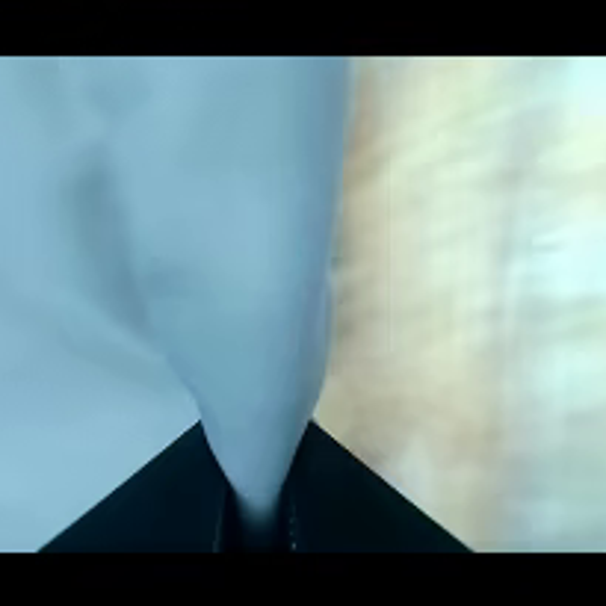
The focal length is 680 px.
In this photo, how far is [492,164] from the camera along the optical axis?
0.18 meters

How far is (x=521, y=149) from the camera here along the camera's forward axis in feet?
0.55

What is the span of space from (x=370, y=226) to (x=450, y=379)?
4.9cm

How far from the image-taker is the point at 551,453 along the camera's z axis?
0.18 m

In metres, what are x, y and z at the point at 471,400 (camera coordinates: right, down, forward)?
(0.046, 0.027, 0.189)

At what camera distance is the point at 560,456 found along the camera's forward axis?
0.18 m

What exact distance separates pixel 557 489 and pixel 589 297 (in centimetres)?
5.2

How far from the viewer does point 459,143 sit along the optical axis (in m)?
0.18

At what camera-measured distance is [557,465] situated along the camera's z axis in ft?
0.59

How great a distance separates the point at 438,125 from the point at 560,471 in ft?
0.32

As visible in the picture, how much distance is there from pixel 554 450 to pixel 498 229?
60 mm

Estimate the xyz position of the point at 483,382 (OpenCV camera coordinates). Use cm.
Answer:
(4.9, 2.2, 18.7)

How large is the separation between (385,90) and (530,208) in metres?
0.05

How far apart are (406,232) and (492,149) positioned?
0.101 feet

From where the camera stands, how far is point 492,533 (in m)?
0.19

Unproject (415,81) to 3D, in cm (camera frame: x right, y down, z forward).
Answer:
(2.9, -5.9, 18.6)

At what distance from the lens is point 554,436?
0.589 feet

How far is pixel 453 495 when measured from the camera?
197 mm
